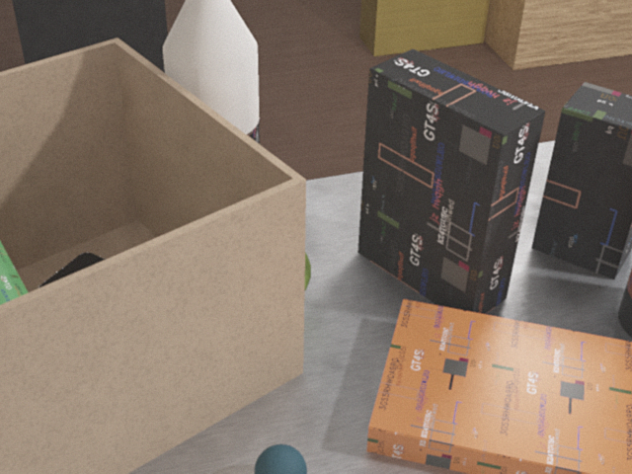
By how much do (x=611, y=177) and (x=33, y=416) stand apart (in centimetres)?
58.2

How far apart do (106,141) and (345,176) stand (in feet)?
0.984

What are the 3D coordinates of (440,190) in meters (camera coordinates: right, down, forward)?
(0.117, -0.044, 0.833)

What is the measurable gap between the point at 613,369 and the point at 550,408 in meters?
0.081

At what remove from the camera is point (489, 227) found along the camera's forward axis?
0.812 metres

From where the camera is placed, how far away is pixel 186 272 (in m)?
0.666

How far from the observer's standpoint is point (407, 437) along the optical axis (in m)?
0.743

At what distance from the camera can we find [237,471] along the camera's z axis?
74.9cm

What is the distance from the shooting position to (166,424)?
2.443 feet

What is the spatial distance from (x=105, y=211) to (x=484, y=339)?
428 millimetres

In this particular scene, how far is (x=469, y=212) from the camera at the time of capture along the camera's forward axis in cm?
81.7

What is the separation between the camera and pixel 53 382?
2.093ft

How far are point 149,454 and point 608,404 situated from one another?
15.56 inches

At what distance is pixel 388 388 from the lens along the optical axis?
781mm

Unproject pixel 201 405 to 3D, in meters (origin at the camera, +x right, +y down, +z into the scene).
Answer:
(-0.097, 0.143, 0.762)

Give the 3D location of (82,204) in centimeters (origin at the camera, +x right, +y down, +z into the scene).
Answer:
(-24.6, -3.4, 94.8)

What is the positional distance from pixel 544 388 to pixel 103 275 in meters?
0.400

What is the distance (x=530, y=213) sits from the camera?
1.036 metres
